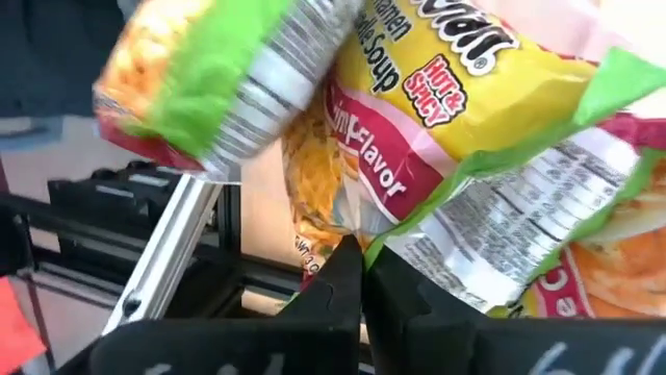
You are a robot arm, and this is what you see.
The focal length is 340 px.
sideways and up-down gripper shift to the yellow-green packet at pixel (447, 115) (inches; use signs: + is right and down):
1, -2
